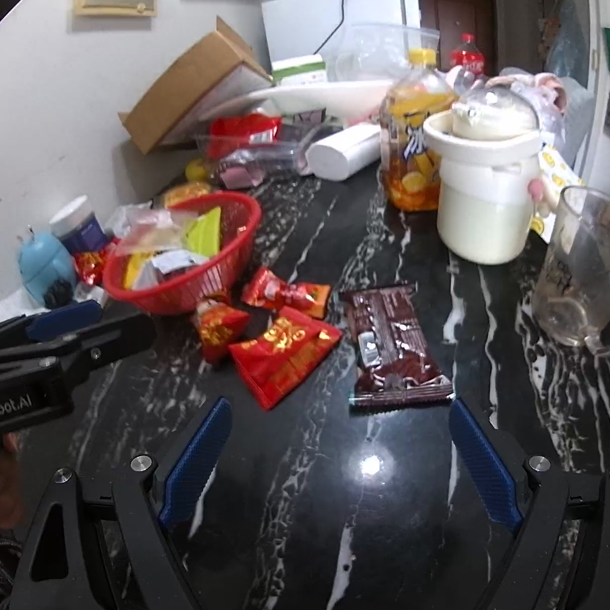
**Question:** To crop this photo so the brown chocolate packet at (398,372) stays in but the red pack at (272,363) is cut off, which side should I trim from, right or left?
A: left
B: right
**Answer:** A

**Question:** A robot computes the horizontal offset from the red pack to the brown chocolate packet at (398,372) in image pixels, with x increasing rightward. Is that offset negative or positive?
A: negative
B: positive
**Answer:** B

